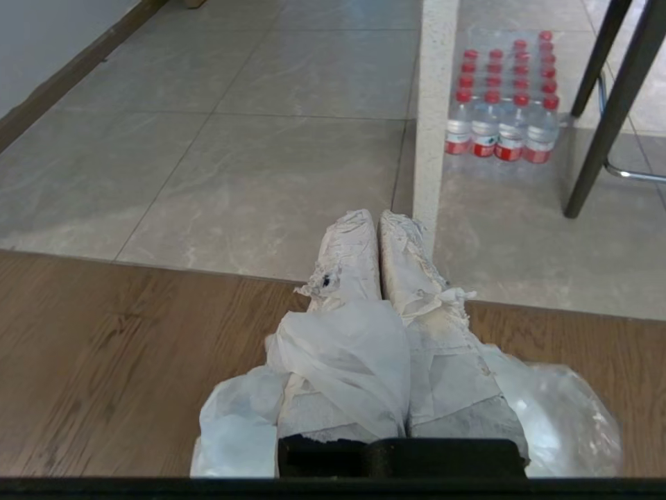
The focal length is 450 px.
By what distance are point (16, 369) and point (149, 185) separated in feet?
1.786

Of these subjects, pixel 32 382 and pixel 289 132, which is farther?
pixel 289 132

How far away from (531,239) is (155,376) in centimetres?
82.3

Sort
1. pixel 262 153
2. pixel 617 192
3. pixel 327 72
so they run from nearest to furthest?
pixel 617 192, pixel 262 153, pixel 327 72

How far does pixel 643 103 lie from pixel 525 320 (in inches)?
34.94

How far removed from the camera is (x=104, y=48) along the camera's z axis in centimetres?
177.8

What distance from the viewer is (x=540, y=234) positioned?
0.988 meters

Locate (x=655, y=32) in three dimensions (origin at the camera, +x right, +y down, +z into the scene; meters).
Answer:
(0.512, -0.344, 0.704)

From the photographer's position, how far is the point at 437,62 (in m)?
0.558

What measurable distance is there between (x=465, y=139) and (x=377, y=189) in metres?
0.241

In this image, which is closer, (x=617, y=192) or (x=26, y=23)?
(x=617, y=192)

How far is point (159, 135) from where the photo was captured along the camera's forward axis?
137.5 cm

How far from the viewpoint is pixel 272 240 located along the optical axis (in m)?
1.043

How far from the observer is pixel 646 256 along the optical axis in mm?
924

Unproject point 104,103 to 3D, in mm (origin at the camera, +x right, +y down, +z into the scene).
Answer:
(-784, -500, 1539)

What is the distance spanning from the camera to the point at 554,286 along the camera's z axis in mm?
896

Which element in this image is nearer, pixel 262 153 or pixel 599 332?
pixel 599 332

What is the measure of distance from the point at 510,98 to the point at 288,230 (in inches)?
22.88

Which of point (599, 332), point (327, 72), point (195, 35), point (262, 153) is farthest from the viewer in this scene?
point (195, 35)

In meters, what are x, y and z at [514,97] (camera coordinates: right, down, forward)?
(0.400, -0.336, 0.985)

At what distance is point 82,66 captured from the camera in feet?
5.504

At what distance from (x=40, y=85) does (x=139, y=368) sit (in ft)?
3.948

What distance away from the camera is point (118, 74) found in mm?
1678
